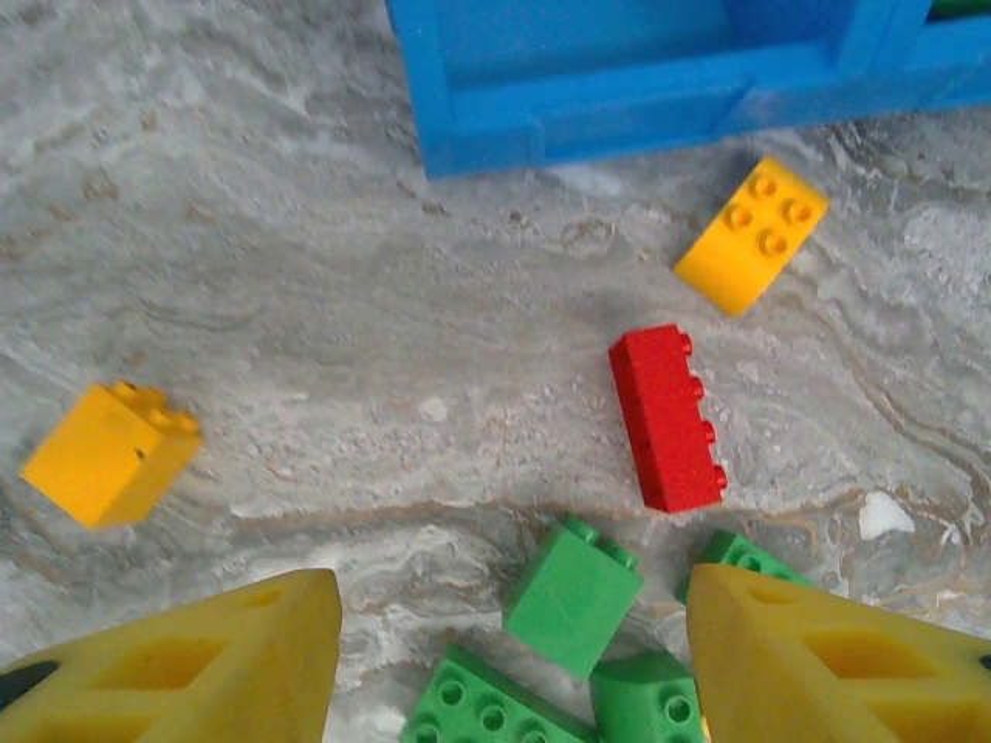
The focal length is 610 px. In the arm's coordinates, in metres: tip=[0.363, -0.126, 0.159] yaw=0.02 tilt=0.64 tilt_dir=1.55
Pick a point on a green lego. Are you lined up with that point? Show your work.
Green lego: pixel (573, 596)
Where the gripper would land if it went straight down: (502, 536)
Error right in the picture ≈ 0.023 m
Error up in the picture ≈ -0.017 m
Picture right, in the arm's axes = (cos(yaw), sin(yaw)) = (cos(0.02), sin(0.02)) = (1.000, 0.020)
Picture up, in the arm's axes = (-sin(yaw), cos(yaw)) = (-0.020, 1.000)
Move = error right × picture right + error up × picture up = 0.023 × (1.000, 0.020) + (-0.017) × (-0.020, 1.000) = (0.023, -0.017) m
New position = tip + move = (0.363, -0.126) + (0.023, -0.017) = (0.386, -0.143) m
Distance to move = √(0.023² + (-0.017)²) = 0.029 m
Lined up (within 0.02 m)? 0.029 ≥ 0.02, so no
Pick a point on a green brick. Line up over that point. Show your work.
Green brick: pixel (644, 697)
Where the gripper would land if it went straight down: (502, 536)
Error right in the picture ≈ 0.046 m
Error up in the picture ≈ -0.050 m
Picture right, in the arm's axes = (cos(yaw), sin(yaw)) = (cos(0.02), sin(0.02)) = (1.000, 0.020)
Picture up, in the arm's axes = (-sin(yaw), cos(yaw)) = (-0.020, 1.000)
Move = error right × picture right + error up × picture up = 0.046 × (1.000, 0.020) + (-0.050) × (-0.020, 1.000) = (0.047, -0.049) m
New position = tip + move = (0.363, -0.126) + (0.047, -0.049) = (0.410, -0.175) m
Distance to move = √(0.047² + (-0.049)²) = 0.068 m
Lined up already (within 0.02 m)? 0.068 ≥ 0.02, so no
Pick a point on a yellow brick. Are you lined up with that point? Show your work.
Yellow brick: pixel (776, 209)
Where the gripper would land if it went straight down: (502, 536)
Error right in the picture ≈ 0.105 m
Error up in the picture ≈ 0.122 m
Picture right, in the arm's axes = (cos(yaw), sin(yaw)) = (cos(0.02), sin(0.02)) = (1.000, 0.020)
Picture up, in the arm's axes = (-sin(yaw), cos(yaw)) = (-0.020, 1.000)
Move = error right × picture right + error up × picture up = 0.105 × (1.000, 0.020) + 0.122 × (-0.020, 1.000) = (0.103, 0.124) m
New position = tip + move = (0.363, -0.126) + (0.103, 0.124) = (0.466, -0.002) m
Distance to move = √(0.103² + 0.124²) = 0.161 m
Lined up (within 0.02 m)? 0.161 ≥ 0.02, so no
